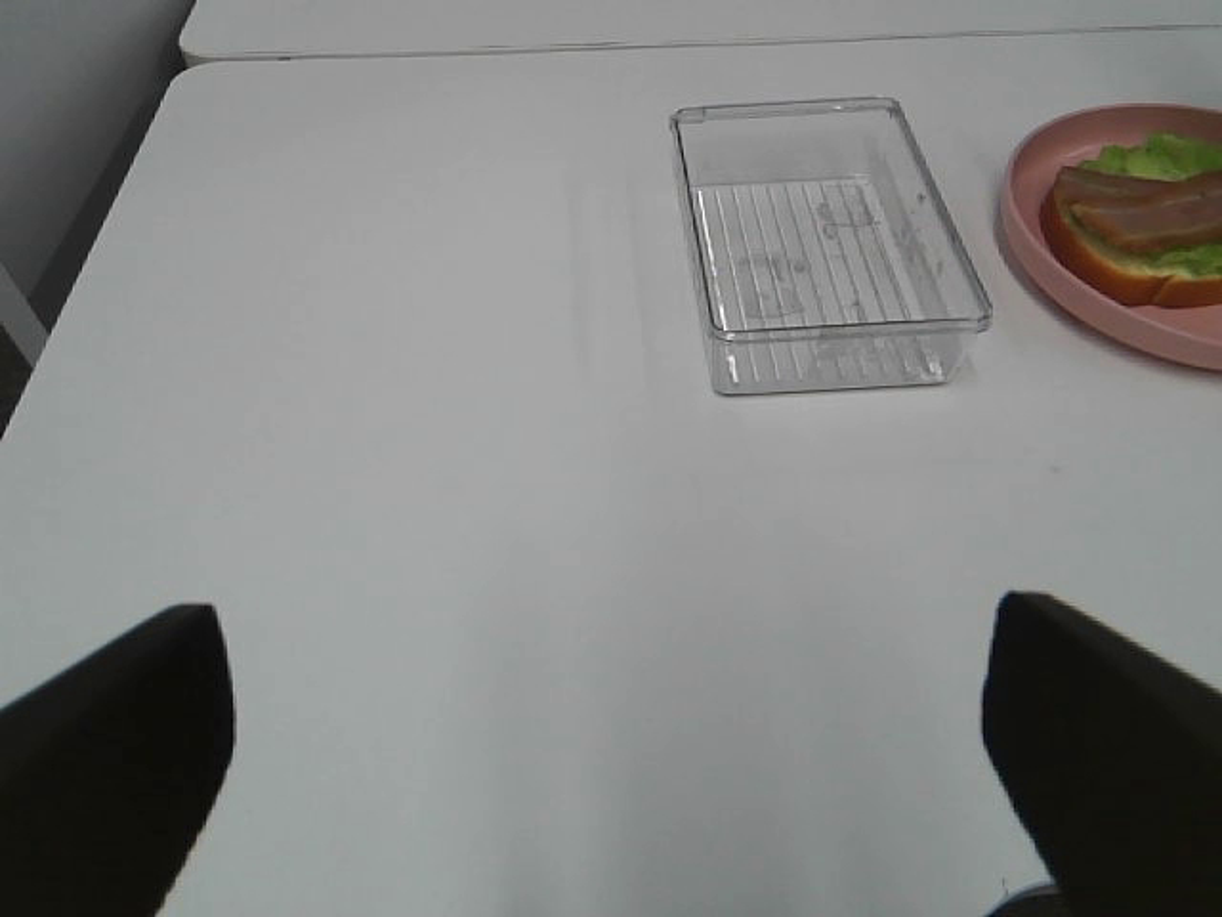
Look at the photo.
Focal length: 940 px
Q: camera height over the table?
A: 35.9cm
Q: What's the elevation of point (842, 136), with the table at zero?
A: 2.8cm
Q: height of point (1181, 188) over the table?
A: 3.8cm
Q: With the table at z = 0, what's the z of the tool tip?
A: 24.6cm
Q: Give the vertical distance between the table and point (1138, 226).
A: 3.4cm
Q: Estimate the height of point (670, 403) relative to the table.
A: 0.0cm
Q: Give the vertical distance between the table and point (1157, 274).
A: 2.3cm
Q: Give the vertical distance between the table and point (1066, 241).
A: 1.7cm
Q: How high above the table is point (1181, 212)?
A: 3.7cm
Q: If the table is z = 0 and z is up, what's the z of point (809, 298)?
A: 0.0cm
